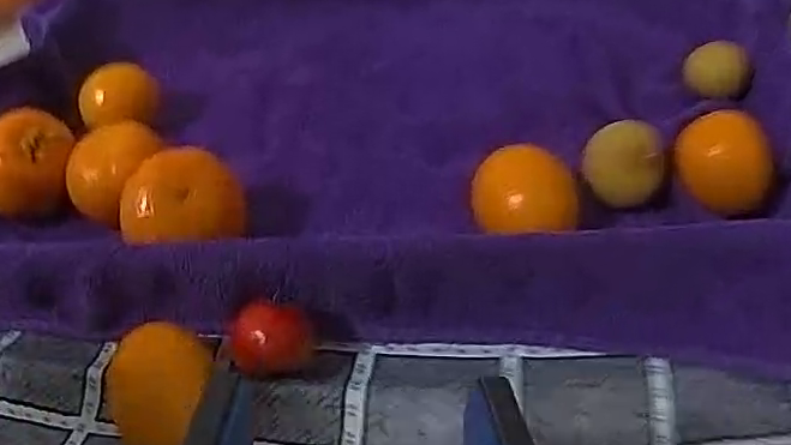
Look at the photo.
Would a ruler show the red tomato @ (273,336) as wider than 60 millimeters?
No
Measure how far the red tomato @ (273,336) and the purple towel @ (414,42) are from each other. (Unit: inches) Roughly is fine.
Around 7 inches.
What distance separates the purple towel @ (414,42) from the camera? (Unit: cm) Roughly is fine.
Around 33 centimeters.
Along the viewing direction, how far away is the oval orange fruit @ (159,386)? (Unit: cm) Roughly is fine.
19 centimeters or so.
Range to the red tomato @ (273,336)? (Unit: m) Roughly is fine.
About 0.20 meters.
